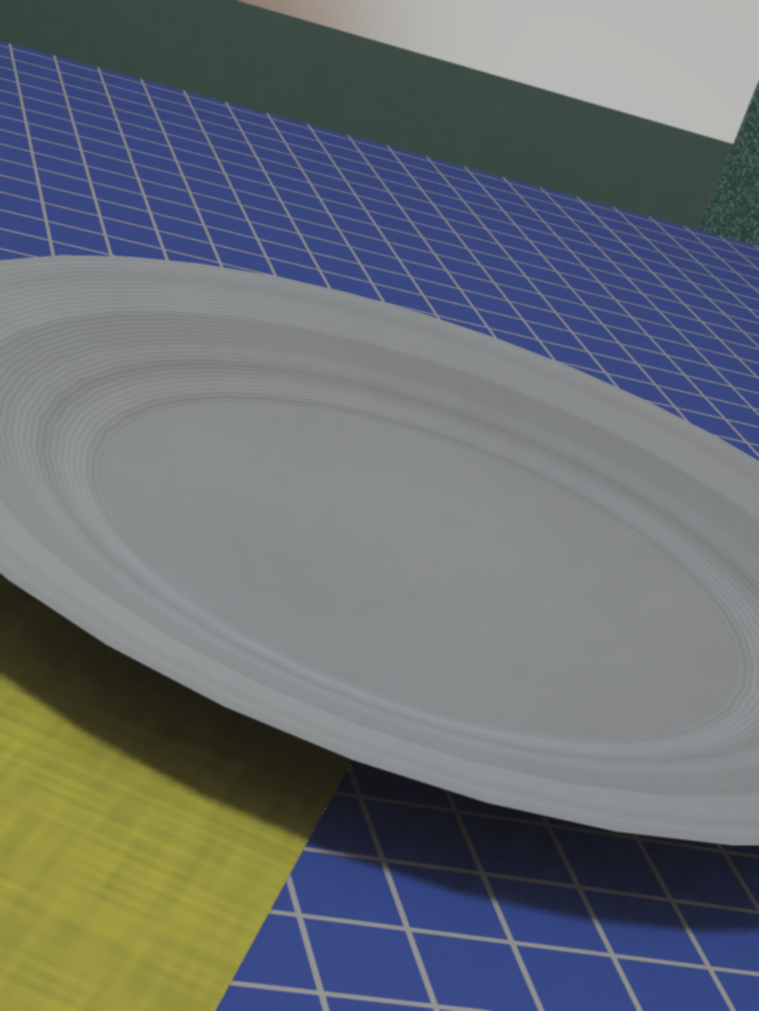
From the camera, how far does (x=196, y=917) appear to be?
0.299 metres

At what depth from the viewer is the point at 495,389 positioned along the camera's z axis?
0.545m

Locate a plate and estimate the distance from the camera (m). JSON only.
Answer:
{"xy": [388, 537], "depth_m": 0.448}

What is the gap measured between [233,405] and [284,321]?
0.050m

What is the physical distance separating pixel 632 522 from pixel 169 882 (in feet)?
0.755

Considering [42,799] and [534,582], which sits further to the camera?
[534,582]

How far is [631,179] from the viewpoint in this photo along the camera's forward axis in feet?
14.113

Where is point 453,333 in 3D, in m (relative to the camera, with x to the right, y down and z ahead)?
(0.021, -0.050, 0.560)

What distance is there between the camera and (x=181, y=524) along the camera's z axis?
16.46 inches

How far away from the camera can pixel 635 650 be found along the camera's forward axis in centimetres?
43.5

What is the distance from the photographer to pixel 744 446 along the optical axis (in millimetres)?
619

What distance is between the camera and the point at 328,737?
32.4 cm

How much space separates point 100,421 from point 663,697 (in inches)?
5.72

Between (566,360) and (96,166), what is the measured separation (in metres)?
0.179

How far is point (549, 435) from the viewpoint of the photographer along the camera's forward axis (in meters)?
0.533

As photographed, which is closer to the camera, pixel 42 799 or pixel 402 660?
pixel 42 799

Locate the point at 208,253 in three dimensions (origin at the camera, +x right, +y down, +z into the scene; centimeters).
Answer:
(-5.5, -8.1, 62.3)
